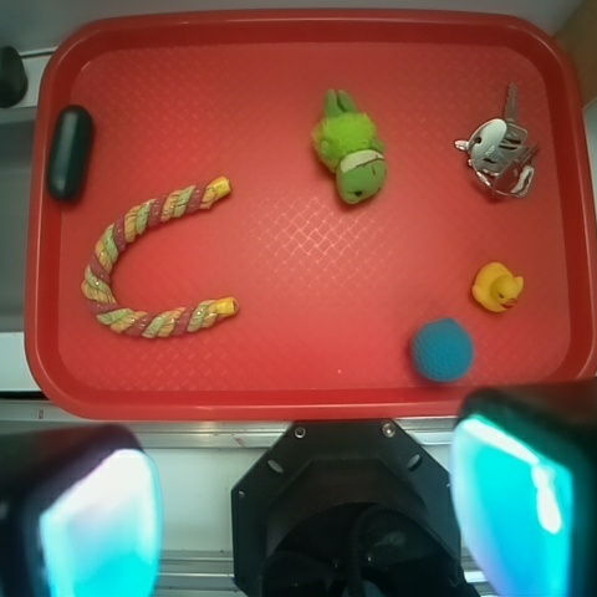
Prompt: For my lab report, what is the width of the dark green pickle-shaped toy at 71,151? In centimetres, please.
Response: Best guess: 2.7 cm.

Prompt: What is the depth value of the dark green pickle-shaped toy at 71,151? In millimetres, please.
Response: Depth: 283 mm.

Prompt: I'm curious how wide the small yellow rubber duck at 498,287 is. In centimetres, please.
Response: Just about 3.2 cm.

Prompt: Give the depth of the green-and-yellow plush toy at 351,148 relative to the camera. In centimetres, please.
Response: It's roughly 27.3 cm from the lens.

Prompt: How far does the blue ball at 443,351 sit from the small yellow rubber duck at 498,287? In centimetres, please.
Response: 6.0 cm or so.

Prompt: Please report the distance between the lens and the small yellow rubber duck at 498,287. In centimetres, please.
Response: About 28.0 cm.

